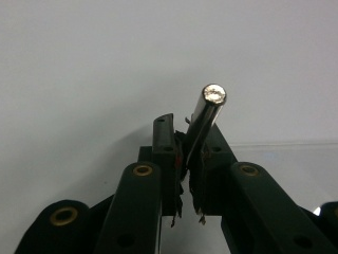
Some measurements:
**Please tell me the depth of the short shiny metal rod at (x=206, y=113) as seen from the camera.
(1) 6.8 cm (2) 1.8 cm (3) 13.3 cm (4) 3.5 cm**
(1) 6.8 cm

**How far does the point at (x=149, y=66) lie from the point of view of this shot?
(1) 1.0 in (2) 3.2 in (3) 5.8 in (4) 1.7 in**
(3) 5.8 in

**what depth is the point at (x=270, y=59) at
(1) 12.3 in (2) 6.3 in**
(2) 6.3 in

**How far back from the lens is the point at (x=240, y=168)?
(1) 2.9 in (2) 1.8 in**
(1) 2.9 in

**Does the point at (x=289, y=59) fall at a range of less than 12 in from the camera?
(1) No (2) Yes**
(2) Yes

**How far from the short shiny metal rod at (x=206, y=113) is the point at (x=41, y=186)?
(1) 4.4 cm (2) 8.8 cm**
(2) 8.8 cm

